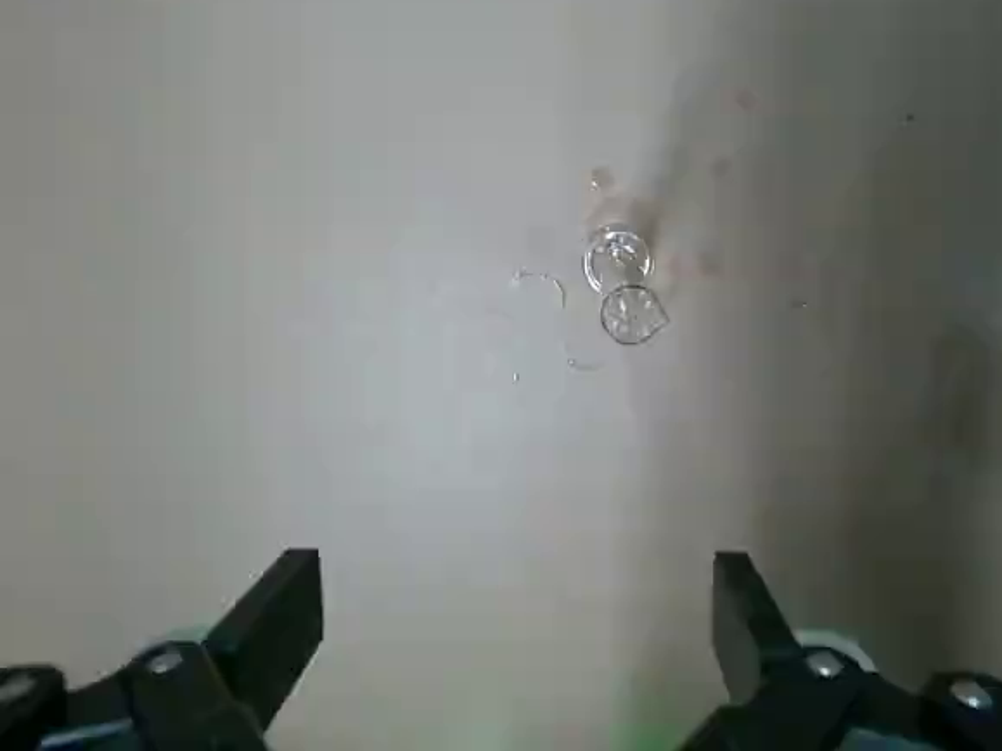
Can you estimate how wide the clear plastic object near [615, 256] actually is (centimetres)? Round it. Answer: 5
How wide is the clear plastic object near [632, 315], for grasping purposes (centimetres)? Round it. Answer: 5
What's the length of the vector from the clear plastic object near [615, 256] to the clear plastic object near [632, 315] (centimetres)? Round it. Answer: 5
